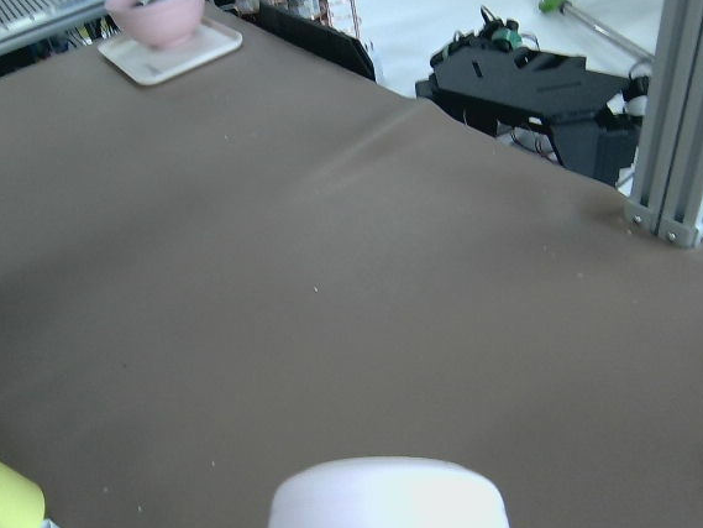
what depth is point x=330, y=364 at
The depth is 487 millimeters.
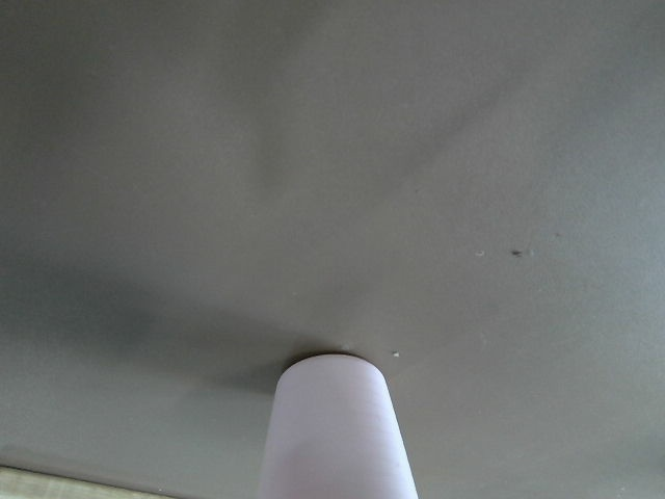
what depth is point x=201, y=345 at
The depth is 233 millimeters.
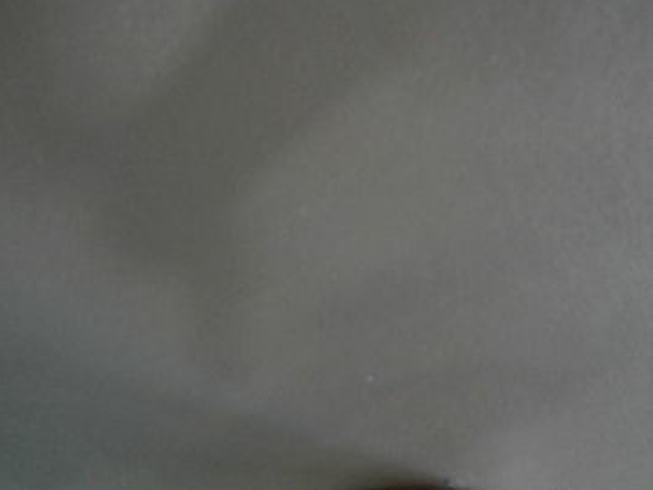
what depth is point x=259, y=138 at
The depth is 112 millimeters.
